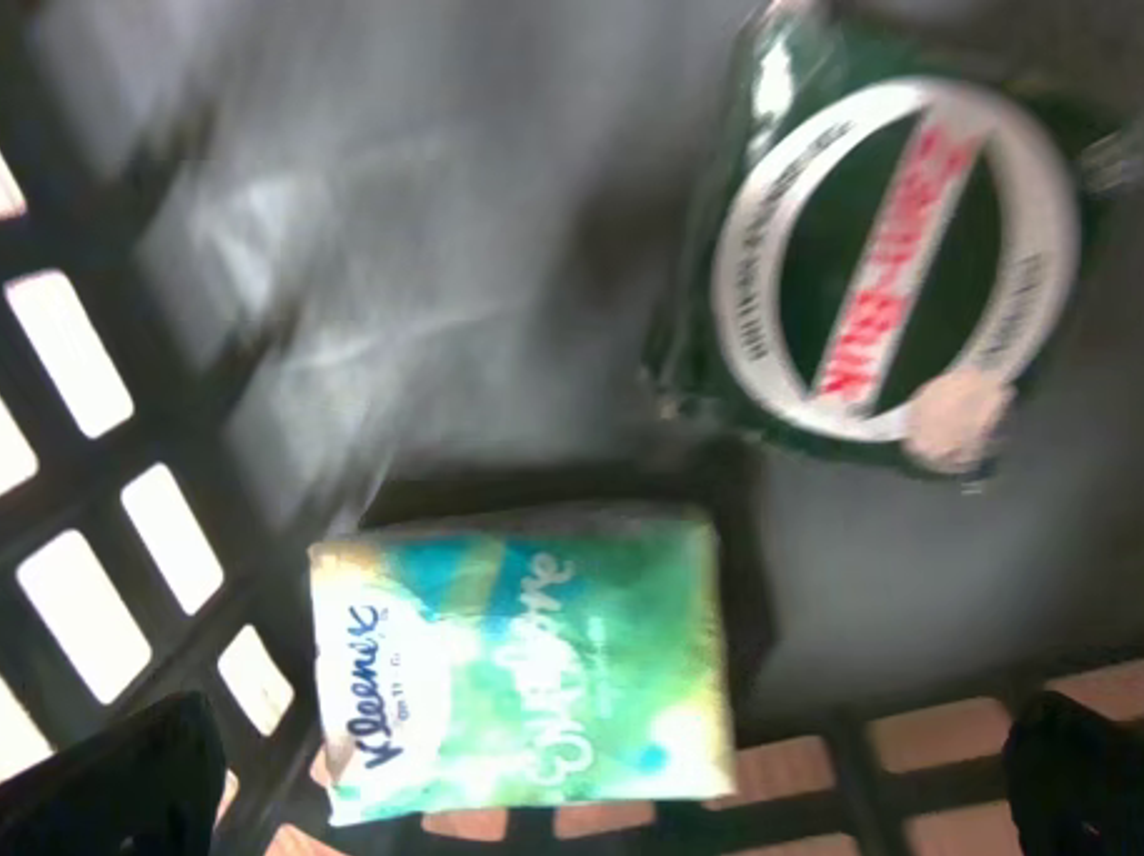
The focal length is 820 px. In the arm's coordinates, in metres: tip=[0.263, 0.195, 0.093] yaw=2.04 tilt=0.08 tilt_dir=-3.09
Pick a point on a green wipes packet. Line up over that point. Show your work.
Green wipes packet: pixel (519, 642)
Spot straight below the gripper: (592, 541)
Offset right in the image ≈ -0.013 m
Offset up in the image ≈ -0.016 m
Image right, in the arm's axes = (cos(yaw), sin(yaw)) = (cos(2.04), sin(2.04)) = (-0.452, 0.892)
Image up, in the arm's axes = (-sin(yaw), cos(yaw)) = (-0.892, -0.452)
Move = offset right × image right + offset up × image up = -0.013 × (-0.452, 0.892) + (-0.016) × (-0.892, -0.452) = (0.020, -0.004) m
New position = tip + move = (0.263, 0.195) + (0.020, -0.004) = (0.283, 0.191) m
Length of the move = √(0.020² + (-0.004)²) = 0.02040 m
Lined up before the move (within 0.02 m)? 0.02040 ≥ 0.02, so no
